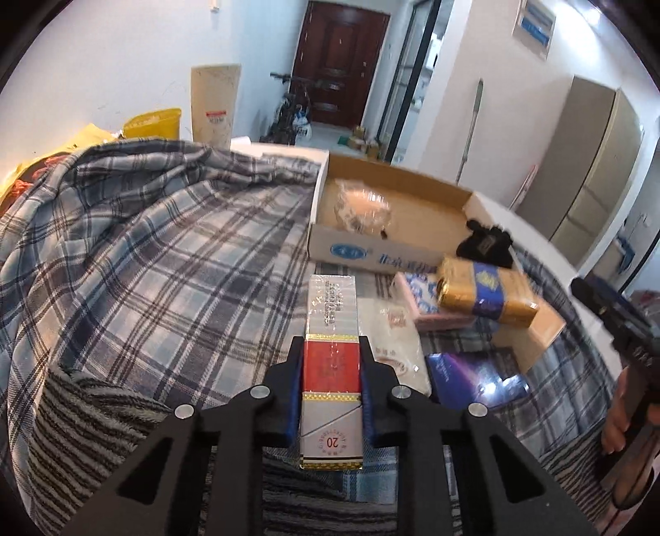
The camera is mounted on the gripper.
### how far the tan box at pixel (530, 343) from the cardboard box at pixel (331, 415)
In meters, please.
0.181 m

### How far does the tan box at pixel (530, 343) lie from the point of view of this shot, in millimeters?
156 mm

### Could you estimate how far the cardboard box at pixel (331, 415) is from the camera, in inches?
3.4 in

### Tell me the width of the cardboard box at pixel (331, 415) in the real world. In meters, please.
0.023 m

